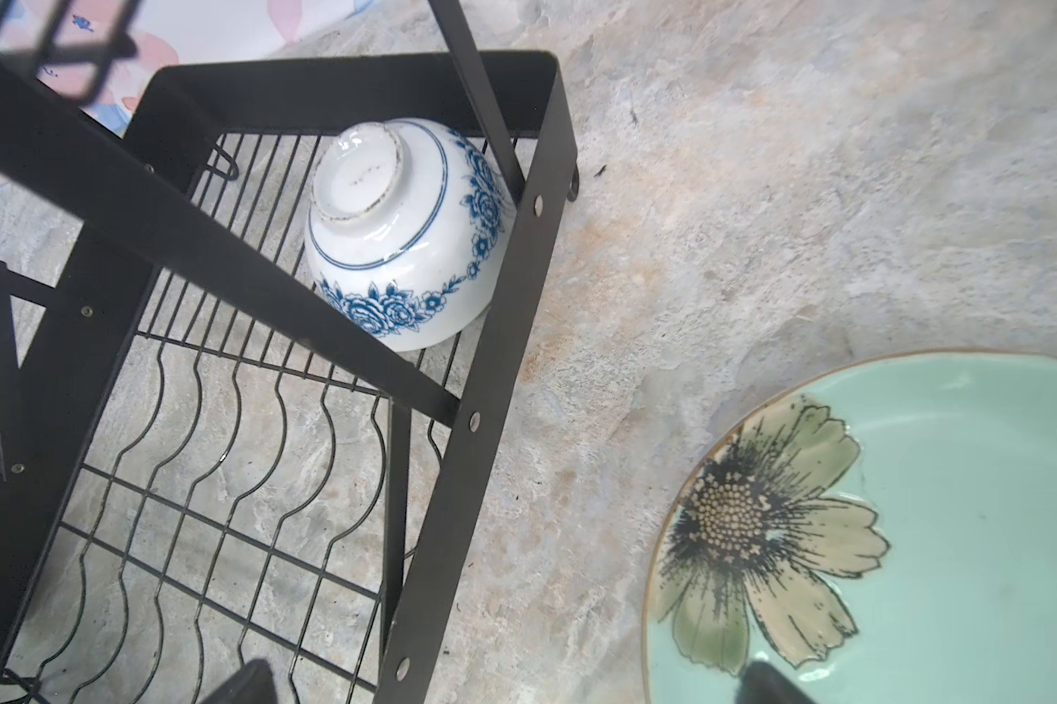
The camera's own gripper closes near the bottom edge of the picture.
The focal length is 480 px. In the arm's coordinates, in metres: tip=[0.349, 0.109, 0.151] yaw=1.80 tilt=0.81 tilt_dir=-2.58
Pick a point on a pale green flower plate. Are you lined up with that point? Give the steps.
Pale green flower plate: at (949, 534)
Spot straight below the gripper: (599, 618)
Gap right in the image ≈ 0.125 m
Gap up in the image ≈ 0.030 m
Image right, in the arm's axes = (cos(yaw), sin(yaw)) = (cos(1.80), sin(1.80)) = (-0.227, 0.974)
Image up, in the arm's axes = (-sin(yaw), cos(yaw)) = (-0.974, -0.227)
Move = gap right × image right + gap up × image up = 0.125 × (-0.227, 0.974) + 0.030 × (-0.974, -0.227) = (-0.058, 0.115) m
Target = tip + move = (0.349, 0.109) + (-0.058, 0.115) = (0.291, 0.224) m
Distance to move = √((-0.058)² + 0.115²) = 0.129 m
Lined up (within 0.02 m)? 0.129 ≥ 0.02, so no
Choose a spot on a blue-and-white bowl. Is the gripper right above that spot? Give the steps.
Blue-and-white bowl: at (413, 212)
Spot straight below the gripper: (599, 618)
Gap right in the image ≈ -0.059 m
Gap up in the image ≈ 0.161 m
Image right, in the arm's axes = (cos(yaw), sin(yaw)) = (cos(1.80), sin(1.80)) = (-0.227, 0.974)
Image up, in the arm's axes = (-sin(yaw), cos(yaw)) = (-0.974, -0.227)
Move = gap right × image right + gap up × image up = -0.059 × (-0.227, 0.974) + 0.161 × (-0.974, -0.227) = (-0.143, -0.094) m
Target = tip + move = (0.349, 0.109) + (-0.143, -0.094) = (0.206, 0.015) m
Distance to move = √((-0.143)² + (-0.094)²) = 0.171 m
Lined up (within 0.02 m)? 0.171 ≥ 0.02, so no
